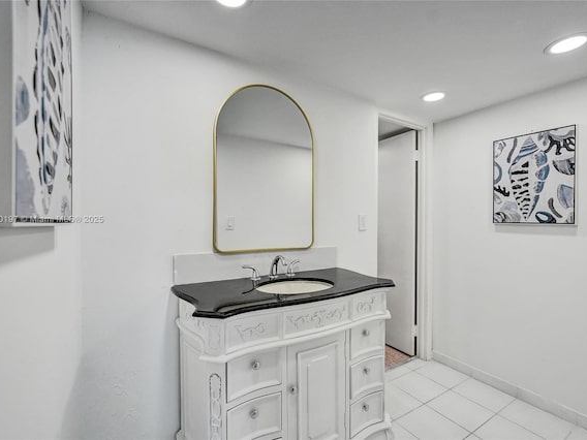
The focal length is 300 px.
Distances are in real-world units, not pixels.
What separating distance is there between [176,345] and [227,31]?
1.63 m

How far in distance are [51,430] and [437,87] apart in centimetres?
256

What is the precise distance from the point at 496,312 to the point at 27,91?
2880 millimetres

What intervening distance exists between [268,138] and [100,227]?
39.7 inches

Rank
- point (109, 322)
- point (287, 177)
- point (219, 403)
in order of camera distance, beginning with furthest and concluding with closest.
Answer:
point (287, 177)
point (109, 322)
point (219, 403)

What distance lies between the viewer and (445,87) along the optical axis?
2024 mm

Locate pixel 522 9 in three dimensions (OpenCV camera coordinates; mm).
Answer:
(1008, -924, 1268)

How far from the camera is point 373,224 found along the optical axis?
2312 millimetres

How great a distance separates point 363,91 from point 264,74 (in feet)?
2.48

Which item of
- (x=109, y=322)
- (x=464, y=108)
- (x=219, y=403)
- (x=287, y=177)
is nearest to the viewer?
(x=219, y=403)

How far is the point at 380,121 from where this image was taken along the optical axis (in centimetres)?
280

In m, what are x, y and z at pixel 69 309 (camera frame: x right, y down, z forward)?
(-0.83, 0.33, 1.12)

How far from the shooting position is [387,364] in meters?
2.67

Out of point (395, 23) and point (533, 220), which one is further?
point (533, 220)

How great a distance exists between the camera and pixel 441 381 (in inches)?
93.1

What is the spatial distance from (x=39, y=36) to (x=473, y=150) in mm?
2718

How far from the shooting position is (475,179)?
2400 mm

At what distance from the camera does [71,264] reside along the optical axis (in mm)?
1174

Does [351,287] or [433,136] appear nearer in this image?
[351,287]

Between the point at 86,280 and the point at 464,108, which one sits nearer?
the point at 86,280

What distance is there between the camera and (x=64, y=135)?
0.96m

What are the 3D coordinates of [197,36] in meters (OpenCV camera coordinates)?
(-0.49, -0.95, 1.54)

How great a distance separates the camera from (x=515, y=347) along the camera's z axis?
7.09ft
